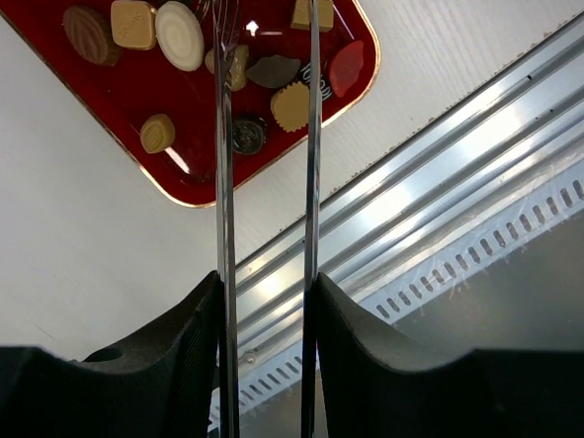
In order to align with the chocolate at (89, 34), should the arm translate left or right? left
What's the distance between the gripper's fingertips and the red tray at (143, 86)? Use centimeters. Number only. 17.4
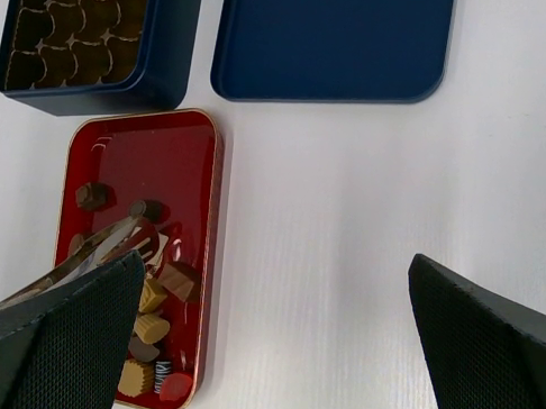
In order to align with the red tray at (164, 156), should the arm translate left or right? left
